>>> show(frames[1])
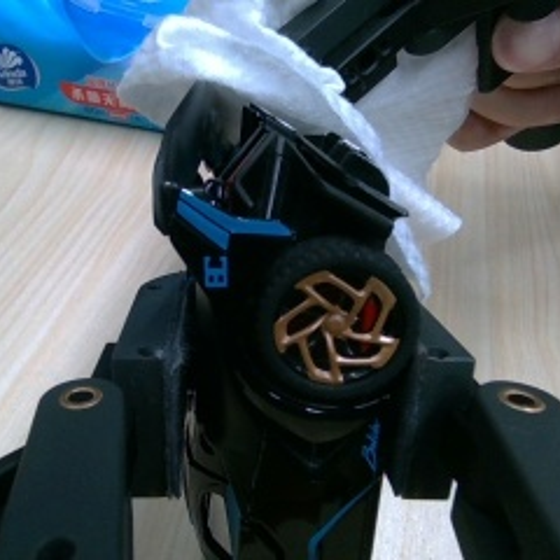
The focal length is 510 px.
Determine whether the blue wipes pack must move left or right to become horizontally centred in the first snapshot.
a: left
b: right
b: right
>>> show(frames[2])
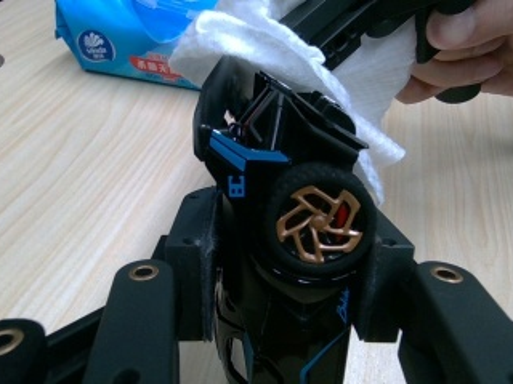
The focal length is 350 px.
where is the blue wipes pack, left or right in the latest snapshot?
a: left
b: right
a: left
